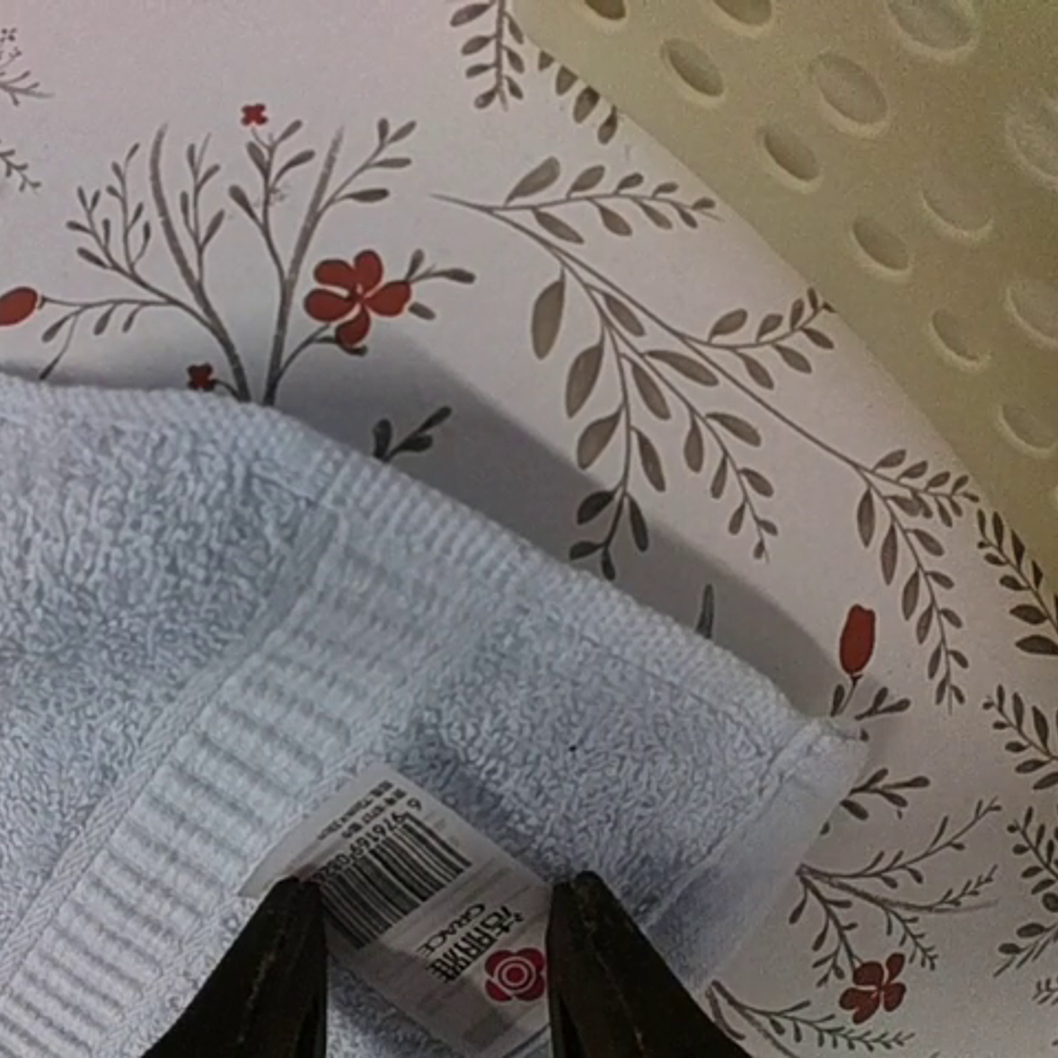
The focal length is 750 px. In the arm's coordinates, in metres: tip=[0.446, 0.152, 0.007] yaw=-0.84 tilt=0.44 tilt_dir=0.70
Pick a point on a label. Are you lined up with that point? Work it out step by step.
Label: pixel (435, 915)
Where the gripper would land: (436, 908)
Gap right in the picture: about 0.000 m
Gap up in the picture: about 0.000 m
Picture right, in the arm's axes = (cos(yaw), sin(yaw)) = (cos(-0.84), sin(-0.84)) = (0.667, -0.745)
Picture up, in the arm's axes = (-sin(yaw), cos(yaw)) = (0.745, 0.667)
Move = gap right * picture right + gap up * picture up = 0.000 * (0.667, -0.745) + 0.000 * (0.745, 0.667) = (0.000, 0.000) m
New position = tip + move = (0.446, 0.152) + (0.000, 0.000) = (0.446, 0.152) m
Length of the move = sqrt(0.000^2 + 0.000^2) = 0.000 m
Lined up (within 0.02 m)? 0.000 < 0.02, so yes
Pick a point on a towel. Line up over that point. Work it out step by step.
Towel: pixel (58, 644)
Where the gripper would land: (436, 908)
Gap right in the picture: about -0.050 m
Gap up in the picture: about 0.037 m
Picture right, in the arm's axes = (cos(yaw), sin(yaw)) = (cos(-0.84), sin(-0.84)) = (0.667, -0.745)
Picture up, in the arm's axes = (-sin(yaw), cos(yaw)) = (0.745, 0.667)
Move = gap right * picture right + gap up * picture up = -0.050 * (0.667, -0.745) + 0.037 * (0.745, 0.667) = (-0.006, 0.062) m
New position = tip + move = (0.446, 0.152) + (-0.006, 0.062) = (0.440, 0.214) m
Length of the move = sqrt((-0.006)^2 + 0.062^2) = 0.062 m
Lined up before moving (within 0.02 m)? 0.062 >= 0.02, so no
